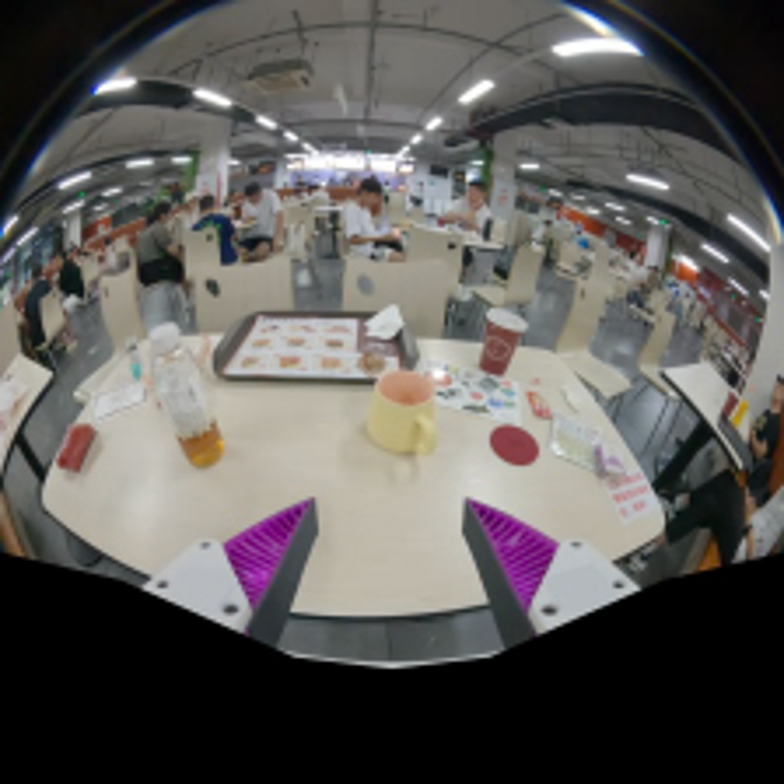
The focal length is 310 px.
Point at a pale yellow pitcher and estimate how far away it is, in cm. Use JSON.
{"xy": [407, 411], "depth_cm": 40.1}
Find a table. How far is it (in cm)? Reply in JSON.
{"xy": [351, 526], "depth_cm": 34.5}
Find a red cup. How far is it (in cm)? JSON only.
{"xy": [502, 341], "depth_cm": 59.3}
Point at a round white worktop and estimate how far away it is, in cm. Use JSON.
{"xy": [334, 509], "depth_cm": 36.2}
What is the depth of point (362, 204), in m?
2.31
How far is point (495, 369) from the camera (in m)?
0.64
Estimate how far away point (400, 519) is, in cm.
35.9
